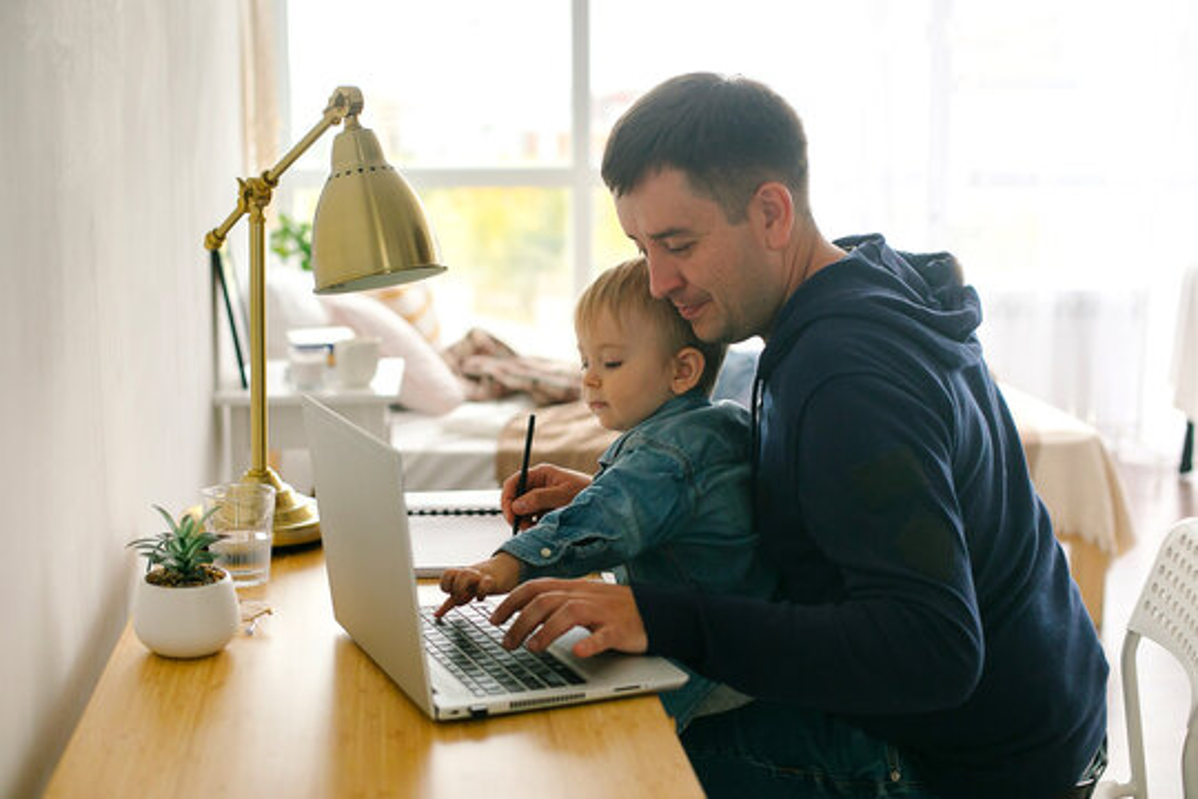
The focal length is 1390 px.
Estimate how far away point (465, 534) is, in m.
1.912
